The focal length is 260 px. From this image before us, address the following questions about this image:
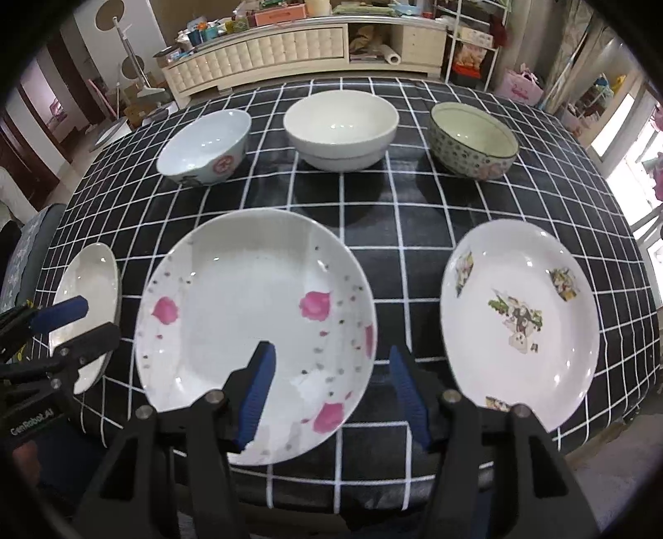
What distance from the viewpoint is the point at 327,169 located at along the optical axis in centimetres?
23.0

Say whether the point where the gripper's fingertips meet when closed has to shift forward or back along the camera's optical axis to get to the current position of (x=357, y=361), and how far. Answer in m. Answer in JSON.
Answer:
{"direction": "forward", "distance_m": 0.026}

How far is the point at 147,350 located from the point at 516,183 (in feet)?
1.42

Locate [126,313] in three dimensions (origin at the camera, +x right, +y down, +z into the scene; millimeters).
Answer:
(-224, 35, 207)

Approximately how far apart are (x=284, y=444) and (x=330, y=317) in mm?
96

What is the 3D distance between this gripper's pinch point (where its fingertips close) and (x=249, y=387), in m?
0.06

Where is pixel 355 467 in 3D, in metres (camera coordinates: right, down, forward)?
(0.017, 0.136, 0.148)

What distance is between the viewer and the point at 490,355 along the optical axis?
0.546 ft

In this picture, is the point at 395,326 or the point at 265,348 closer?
the point at 265,348

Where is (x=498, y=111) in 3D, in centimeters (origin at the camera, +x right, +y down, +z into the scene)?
(30.5, -31.1, 30.9)

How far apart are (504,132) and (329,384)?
1.056 feet

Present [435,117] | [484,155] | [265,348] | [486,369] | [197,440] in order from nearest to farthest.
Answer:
1. [197,440]
2. [265,348]
3. [486,369]
4. [484,155]
5. [435,117]

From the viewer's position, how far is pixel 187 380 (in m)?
0.17

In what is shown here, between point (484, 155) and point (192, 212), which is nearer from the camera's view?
point (484, 155)

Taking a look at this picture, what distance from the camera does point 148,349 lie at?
0.532 ft

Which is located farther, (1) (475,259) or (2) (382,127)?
(2) (382,127)

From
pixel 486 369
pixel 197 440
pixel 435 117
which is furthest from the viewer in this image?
pixel 435 117

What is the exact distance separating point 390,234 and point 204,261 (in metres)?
0.17

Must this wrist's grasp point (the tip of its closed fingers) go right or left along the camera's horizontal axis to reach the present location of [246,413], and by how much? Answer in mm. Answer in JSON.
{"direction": "left", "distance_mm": 29}

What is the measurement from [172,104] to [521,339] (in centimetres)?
201.2

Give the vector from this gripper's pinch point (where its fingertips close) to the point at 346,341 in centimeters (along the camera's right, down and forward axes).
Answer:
(0.9, 0.5, 4.1)

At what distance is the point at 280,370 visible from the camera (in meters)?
0.18

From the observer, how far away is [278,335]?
18.7 centimetres

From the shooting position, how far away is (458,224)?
0.22m

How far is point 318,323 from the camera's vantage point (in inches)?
7.27

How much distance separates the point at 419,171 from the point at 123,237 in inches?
14.88

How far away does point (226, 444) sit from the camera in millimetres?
60
